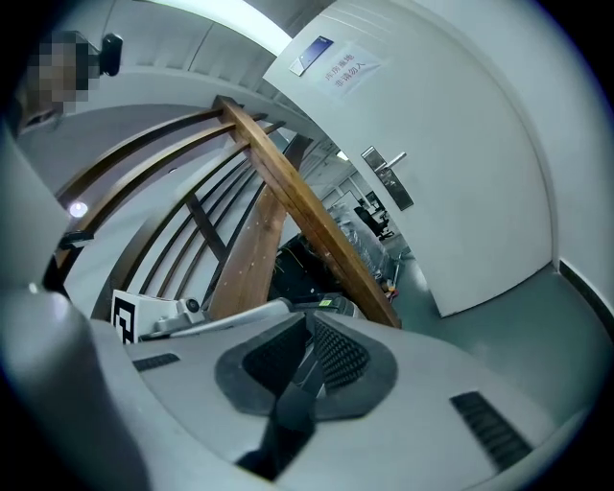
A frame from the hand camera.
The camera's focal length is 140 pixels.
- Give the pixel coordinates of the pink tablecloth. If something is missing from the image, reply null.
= null
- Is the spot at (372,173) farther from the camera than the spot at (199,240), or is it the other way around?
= spot at (199,240)
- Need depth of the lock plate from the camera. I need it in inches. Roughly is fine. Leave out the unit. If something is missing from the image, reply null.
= 24
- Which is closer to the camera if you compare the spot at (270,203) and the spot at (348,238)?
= spot at (270,203)
